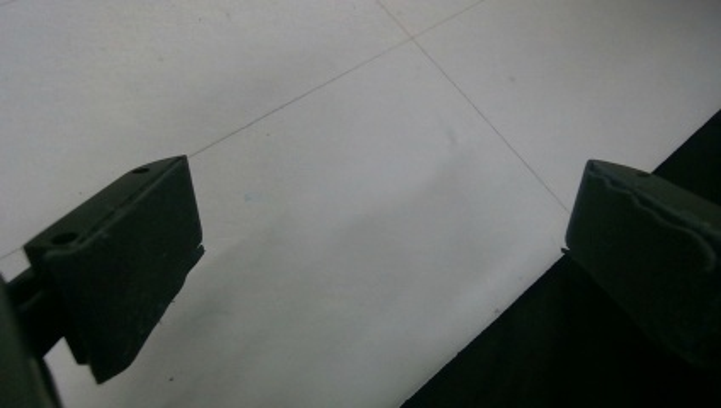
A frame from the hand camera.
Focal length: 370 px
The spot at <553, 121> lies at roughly sixteen centimetres from the camera.
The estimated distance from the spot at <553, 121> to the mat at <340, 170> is ten centimetres.
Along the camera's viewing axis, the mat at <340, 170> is thirteen centimetres out.
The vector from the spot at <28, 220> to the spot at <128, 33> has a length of eight centimetres.
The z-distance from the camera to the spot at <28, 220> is eleven centimetres.
